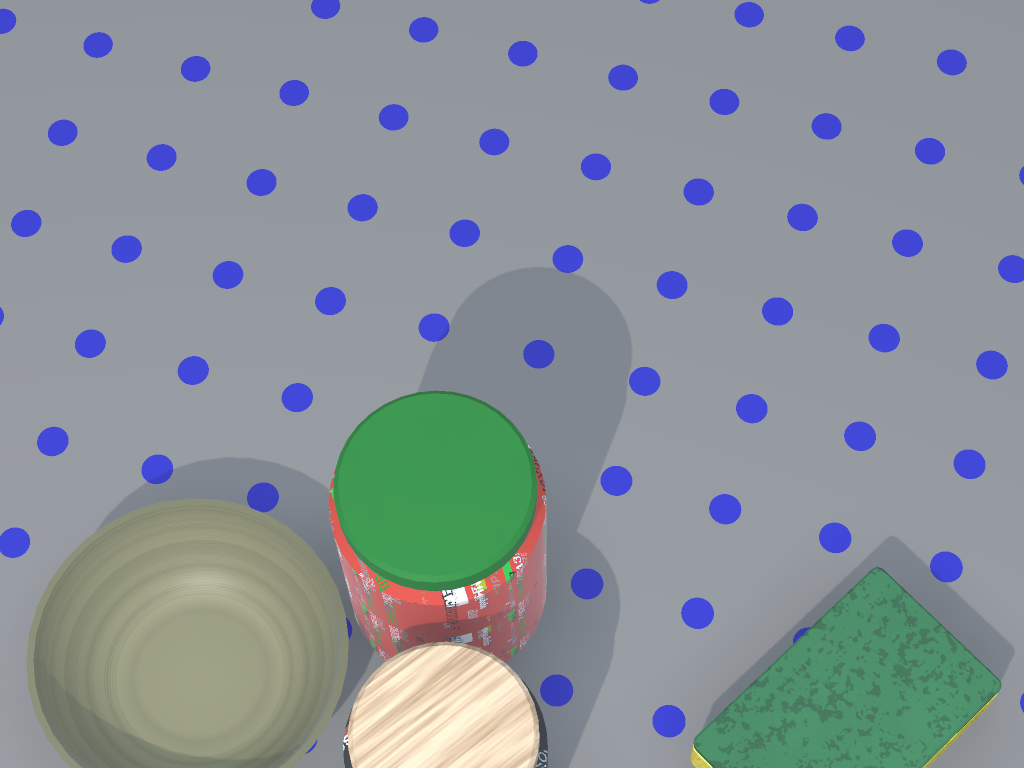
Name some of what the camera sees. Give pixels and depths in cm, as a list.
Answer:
- sponge (855, 691): 98.0 cm

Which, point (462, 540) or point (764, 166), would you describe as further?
point (764, 166)

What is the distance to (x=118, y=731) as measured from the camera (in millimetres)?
1002

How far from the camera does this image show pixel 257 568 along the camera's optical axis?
1.021 meters

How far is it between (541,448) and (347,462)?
0.164 meters

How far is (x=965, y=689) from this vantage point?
97.9 cm

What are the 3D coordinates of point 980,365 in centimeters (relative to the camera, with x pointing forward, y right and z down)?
(106.9, 21.1, -0.8)

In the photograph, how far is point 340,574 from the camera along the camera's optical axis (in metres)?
1.036

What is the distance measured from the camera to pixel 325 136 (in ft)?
3.671

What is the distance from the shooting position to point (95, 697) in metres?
1.005

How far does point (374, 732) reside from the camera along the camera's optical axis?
0.894 m

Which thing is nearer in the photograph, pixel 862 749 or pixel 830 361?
pixel 862 749

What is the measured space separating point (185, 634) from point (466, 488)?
18.2 centimetres

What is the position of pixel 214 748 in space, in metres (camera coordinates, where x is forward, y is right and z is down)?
(1.002, -0.126, 0.154)

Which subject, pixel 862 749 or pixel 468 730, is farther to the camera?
pixel 862 749

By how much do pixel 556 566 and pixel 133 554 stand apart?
0.600ft

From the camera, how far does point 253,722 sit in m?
1.006

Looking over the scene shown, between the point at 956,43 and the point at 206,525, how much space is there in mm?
426
